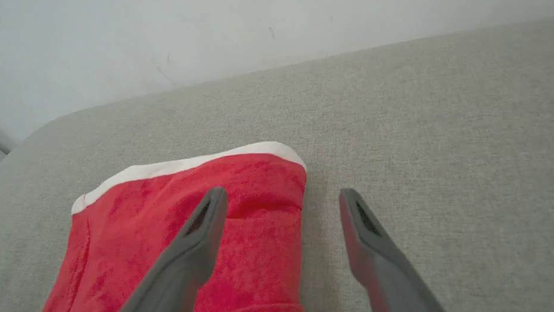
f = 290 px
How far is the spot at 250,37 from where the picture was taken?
526 mm
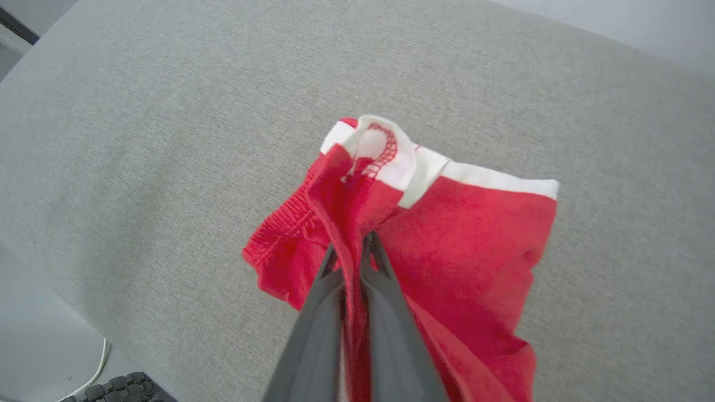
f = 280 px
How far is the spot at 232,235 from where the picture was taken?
218 mm
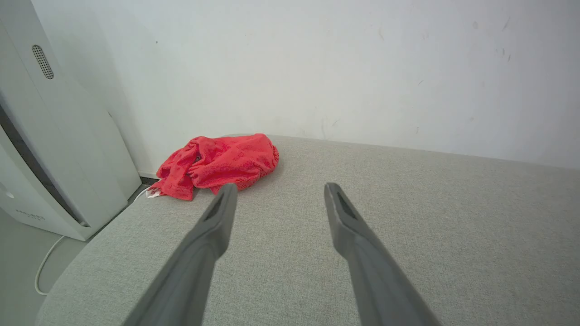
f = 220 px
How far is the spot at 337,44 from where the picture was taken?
567 mm
